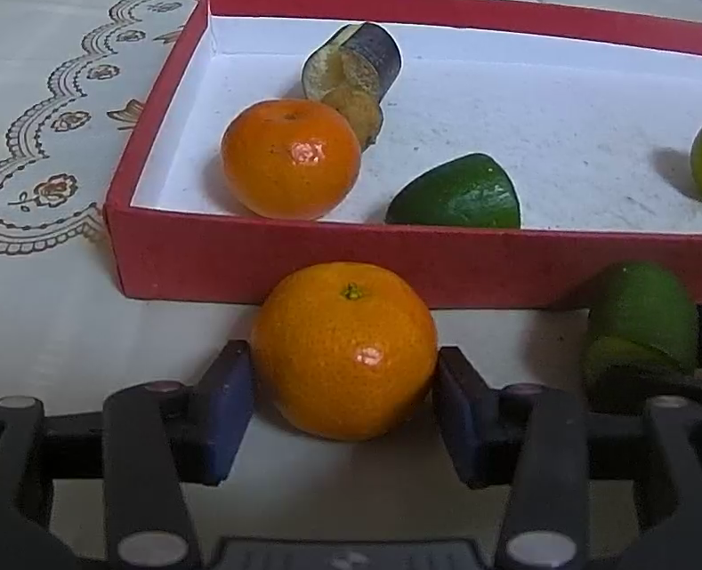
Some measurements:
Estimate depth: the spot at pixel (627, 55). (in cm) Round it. 32 cm.
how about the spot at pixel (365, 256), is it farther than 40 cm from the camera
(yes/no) No.
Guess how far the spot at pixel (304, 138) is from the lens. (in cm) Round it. 20 cm.
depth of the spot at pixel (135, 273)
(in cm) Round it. 18 cm.
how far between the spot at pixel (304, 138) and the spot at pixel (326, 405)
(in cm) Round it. 10 cm.
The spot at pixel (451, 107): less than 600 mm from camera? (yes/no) Yes.
